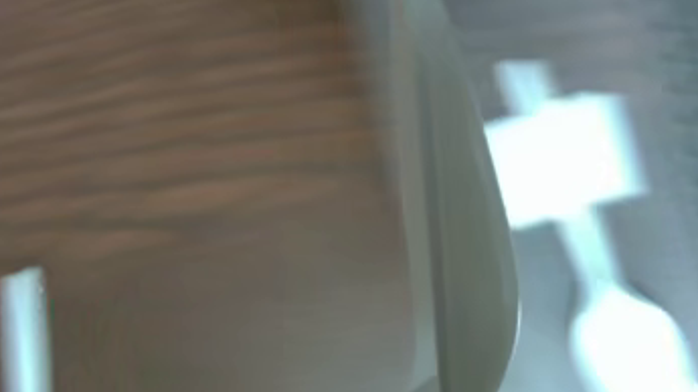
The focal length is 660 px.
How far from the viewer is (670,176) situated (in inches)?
10.72

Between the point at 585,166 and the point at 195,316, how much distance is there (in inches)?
7.16

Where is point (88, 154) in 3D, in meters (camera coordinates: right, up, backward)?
(-0.113, 0.017, -0.299)

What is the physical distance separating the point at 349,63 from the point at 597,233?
130mm

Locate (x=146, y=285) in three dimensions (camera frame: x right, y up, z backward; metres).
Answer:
(-0.088, -0.040, -0.295)

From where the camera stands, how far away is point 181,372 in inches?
11.54

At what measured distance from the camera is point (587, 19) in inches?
10.88

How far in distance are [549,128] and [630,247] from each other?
2.46 inches

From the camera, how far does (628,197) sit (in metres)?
0.274

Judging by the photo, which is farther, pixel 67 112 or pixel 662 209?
pixel 67 112

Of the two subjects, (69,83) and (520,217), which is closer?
(520,217)

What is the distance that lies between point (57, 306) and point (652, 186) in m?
0.265

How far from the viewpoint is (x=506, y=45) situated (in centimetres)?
28.0

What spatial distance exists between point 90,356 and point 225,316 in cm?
6.4

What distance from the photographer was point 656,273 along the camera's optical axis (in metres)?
0.272

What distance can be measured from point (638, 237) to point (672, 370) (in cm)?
6.1

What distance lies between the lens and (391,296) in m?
0.285

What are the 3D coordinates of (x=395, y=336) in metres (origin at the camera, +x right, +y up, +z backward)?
(0.021, -0.062, -0.284)

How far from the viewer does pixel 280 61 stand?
11.48 inches

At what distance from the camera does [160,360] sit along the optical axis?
29.4 cm

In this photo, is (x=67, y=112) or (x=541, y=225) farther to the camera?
(x=67, y=112)
